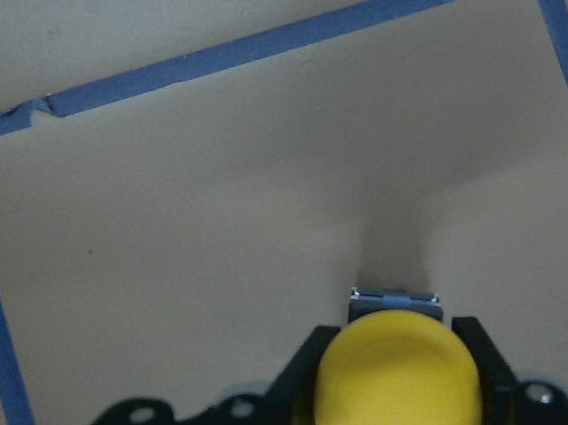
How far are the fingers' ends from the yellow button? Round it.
3 centimeters.
